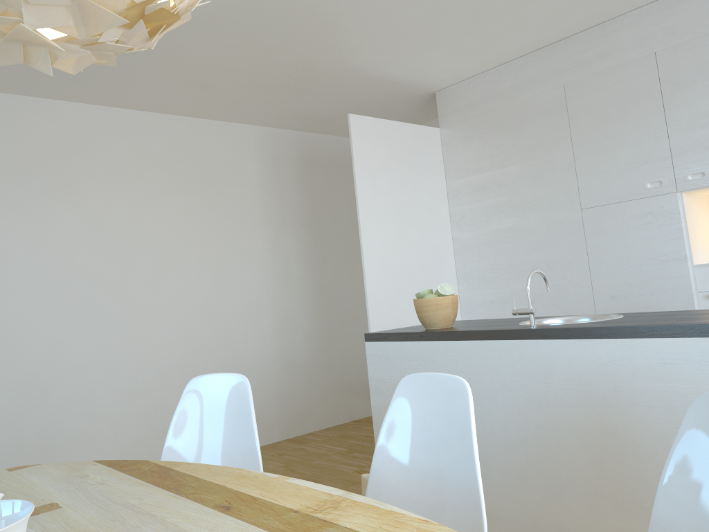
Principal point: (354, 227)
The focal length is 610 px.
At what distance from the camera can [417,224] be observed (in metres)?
4.59

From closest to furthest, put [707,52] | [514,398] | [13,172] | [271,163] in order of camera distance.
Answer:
1. [514,398]
2. [707,52]
3. [13,172]
4. [271,163]

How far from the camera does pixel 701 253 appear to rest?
363cm

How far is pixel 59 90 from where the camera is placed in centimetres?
415

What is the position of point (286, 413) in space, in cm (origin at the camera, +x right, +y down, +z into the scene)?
(-58, 157, 517)

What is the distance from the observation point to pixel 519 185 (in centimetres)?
437

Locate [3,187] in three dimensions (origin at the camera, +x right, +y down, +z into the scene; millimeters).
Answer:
(-2302, -262, 4022)

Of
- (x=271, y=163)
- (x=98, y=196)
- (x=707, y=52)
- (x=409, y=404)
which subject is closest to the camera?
(x=409, y=404)

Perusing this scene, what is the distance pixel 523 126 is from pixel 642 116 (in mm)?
836

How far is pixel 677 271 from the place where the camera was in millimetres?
3569

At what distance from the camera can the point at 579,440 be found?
210cm

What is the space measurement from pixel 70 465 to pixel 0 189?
9.36 feet

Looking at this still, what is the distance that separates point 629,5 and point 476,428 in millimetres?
2740

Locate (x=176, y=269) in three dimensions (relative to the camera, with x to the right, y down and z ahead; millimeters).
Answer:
(-1373, 322, 4720)

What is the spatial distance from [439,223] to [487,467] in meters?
2.56

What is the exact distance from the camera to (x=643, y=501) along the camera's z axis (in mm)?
1940

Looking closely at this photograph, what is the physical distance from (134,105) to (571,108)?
10.3 ft

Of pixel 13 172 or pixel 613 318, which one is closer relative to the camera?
pixel 613 318

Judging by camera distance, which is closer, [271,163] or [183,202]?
[183,202]

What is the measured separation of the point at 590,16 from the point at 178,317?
355 centimetres

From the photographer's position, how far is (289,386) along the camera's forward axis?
5.24 m

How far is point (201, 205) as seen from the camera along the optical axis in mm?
4943
